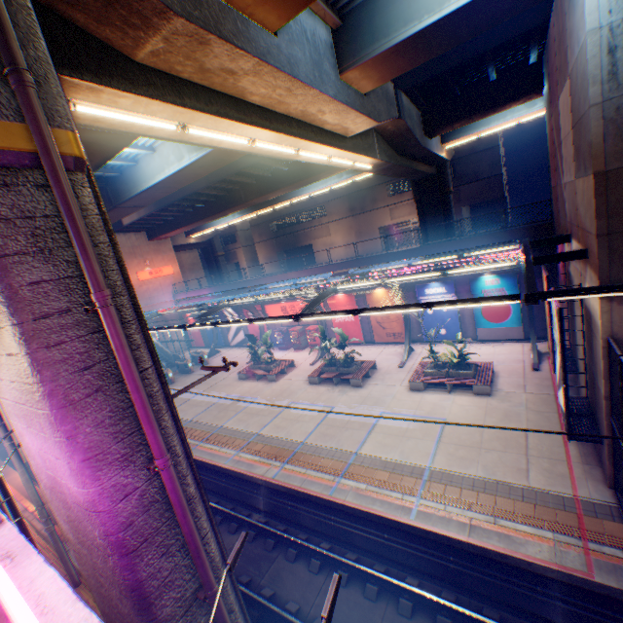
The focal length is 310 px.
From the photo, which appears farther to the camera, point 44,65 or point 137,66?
point 137,66

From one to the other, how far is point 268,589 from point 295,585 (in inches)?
34.6

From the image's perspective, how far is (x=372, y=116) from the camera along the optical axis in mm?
12062

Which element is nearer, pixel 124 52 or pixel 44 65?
pixel 44 65

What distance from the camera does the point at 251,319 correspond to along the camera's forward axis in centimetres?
1294

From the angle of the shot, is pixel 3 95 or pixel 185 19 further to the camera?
pixel 185 19

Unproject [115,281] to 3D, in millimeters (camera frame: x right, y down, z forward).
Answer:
(-2910, -440, 4621)

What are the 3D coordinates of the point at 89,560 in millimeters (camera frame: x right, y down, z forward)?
(-3902, 4363, 5465)

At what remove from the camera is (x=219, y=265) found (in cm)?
4656

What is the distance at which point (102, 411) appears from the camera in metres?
4.36

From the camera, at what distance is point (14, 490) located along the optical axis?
17.0m

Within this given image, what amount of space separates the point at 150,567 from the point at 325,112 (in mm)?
12179

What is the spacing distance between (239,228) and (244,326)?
30353 mm

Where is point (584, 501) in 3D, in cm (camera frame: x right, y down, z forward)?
(798, 557, 911)

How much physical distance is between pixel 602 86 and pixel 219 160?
1368cm

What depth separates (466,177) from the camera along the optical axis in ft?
120

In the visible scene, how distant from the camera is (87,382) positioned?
423 centimetres

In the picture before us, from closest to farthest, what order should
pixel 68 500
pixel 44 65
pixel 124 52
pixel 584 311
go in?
1. pixel 44 65
2. pixel 68 500
3. pixel 124 52
4. pixel 584 311

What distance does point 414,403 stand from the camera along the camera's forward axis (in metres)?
16.0

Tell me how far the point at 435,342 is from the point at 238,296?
570 inches

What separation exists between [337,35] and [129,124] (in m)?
7.07

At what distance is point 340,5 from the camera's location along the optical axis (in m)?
9.00

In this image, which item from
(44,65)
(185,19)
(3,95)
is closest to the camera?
(3,95)
